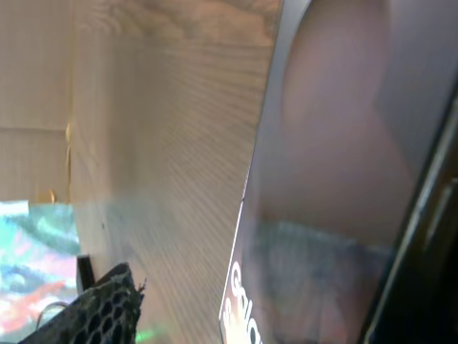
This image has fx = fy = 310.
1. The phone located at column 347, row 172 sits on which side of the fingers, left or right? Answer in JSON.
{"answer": "right"}
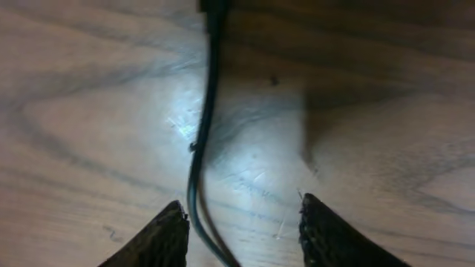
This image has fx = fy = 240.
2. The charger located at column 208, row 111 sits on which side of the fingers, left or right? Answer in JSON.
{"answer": "left"}
